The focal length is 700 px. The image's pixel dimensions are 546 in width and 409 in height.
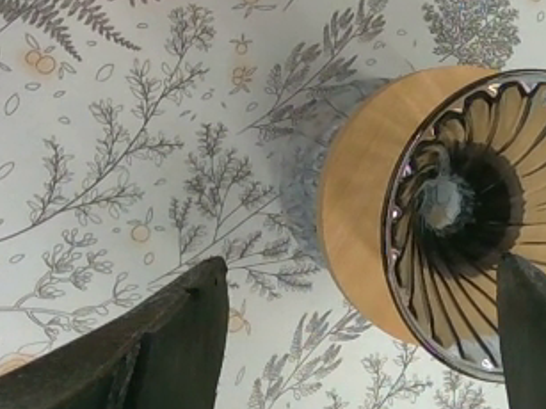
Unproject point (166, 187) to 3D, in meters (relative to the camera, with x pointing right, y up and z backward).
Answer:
(-0.054, 0.009, -0.369)

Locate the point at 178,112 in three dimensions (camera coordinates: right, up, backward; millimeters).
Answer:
(-47, 47, -365)

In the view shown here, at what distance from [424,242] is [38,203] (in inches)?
7.54

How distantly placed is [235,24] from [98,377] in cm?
29.9

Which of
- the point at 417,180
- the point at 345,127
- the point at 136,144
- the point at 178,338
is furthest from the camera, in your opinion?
the point at 136,144

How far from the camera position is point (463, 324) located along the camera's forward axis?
24.9cm

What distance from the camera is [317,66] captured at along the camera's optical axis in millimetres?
376

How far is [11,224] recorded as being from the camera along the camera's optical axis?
0.357 m

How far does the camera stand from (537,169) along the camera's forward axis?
0.279 metres

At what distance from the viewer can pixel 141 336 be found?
103 mm

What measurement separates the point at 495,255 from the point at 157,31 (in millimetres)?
199

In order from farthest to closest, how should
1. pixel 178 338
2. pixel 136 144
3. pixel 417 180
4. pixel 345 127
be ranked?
pixel 136 144
pixel 345 127
pixel 417 180
pixel 178 338

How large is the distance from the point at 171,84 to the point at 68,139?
0.057 m

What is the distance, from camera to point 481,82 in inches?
8.79

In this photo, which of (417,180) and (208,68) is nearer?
(417,180)

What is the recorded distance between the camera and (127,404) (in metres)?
0.091

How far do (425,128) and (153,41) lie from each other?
0.605ft

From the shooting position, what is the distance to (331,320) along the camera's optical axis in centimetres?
39.5

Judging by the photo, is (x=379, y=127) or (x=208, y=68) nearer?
(x=379, y=127)

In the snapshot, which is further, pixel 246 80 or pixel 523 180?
pixel 246 80

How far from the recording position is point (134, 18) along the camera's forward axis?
0.355m

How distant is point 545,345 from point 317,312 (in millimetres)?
291

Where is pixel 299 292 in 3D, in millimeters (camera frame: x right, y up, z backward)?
(16, -49, -390)
